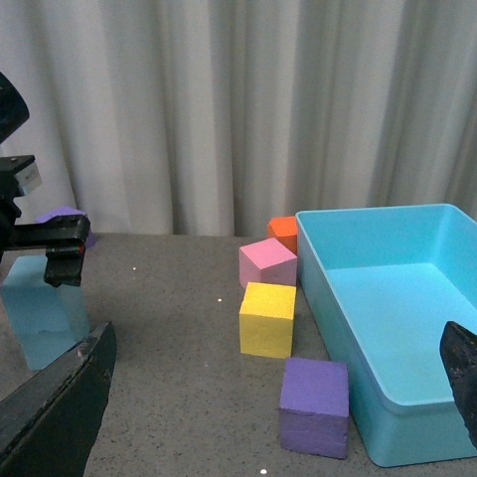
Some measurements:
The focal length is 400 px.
remaining TCP advance to the purple cube located at x=313, y=401?
Answer:
0.147 metres
Identify whether the purple cube located at x=313, y=401 is left or right of the gripper in the image.
Answer:
Right
In its own camera frame, must the tool tip rise or drop to point straight at the purple cube located at x=313, y=401?
Answer:
Down
